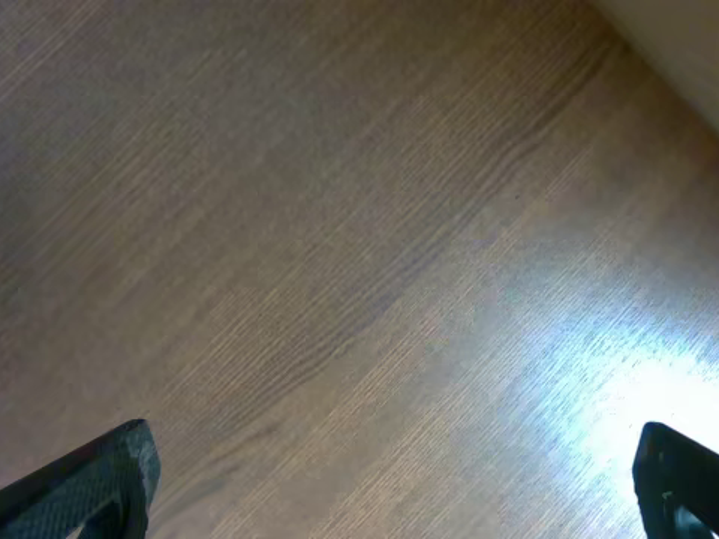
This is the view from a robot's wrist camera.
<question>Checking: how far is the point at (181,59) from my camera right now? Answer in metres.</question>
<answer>In camera coordinates, the point at (181,59) has a depth of 0.334 metres.</answer>
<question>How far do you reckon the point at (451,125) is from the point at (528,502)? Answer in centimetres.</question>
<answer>The direct distance between the point at (451,125) and the point at (528,502) works out to 27.4 centimetres.</answer>
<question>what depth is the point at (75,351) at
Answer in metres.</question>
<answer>Along the camera's viewing axis, the point at (75,351) is 0.330 metres out.</answer>
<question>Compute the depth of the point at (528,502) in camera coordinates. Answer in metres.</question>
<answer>Looking through the camera, the point at (528,502) is about 0.338 metres away.</answer>
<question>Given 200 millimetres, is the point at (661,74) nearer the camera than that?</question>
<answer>no</answer>
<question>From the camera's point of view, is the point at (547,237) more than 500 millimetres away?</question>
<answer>no</answer>
